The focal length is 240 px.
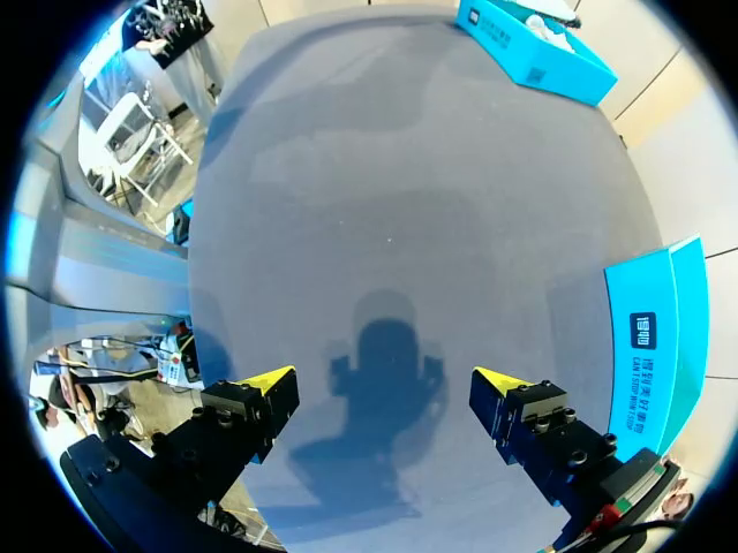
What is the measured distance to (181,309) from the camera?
1.803ft

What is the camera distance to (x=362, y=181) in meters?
0.294

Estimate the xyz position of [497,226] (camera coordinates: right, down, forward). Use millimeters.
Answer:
(145, -74, 285)

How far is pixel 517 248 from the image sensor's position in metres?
0.281

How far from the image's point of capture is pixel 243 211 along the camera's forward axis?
11.48 inches

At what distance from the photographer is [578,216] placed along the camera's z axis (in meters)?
0.287

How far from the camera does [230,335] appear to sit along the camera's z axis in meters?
0.270

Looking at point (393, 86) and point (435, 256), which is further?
point (393, 86)

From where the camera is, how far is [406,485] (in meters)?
0.244

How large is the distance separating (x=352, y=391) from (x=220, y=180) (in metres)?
0.372

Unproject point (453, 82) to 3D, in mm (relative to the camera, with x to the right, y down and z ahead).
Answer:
(126, -372, 321)

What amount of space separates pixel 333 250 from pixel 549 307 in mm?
290

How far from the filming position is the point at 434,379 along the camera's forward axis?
263mm

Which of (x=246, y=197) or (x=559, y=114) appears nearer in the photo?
(x=246, y=197)

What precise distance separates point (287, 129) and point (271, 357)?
341mm

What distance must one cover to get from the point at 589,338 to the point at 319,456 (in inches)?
16.52

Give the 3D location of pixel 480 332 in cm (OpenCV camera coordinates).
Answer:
(11.3, 5.8, 26.9)

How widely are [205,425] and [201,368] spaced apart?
0.308 meters

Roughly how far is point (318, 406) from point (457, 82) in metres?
0.569

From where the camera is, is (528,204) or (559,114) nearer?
(528,204)

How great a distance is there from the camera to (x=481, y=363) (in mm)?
264
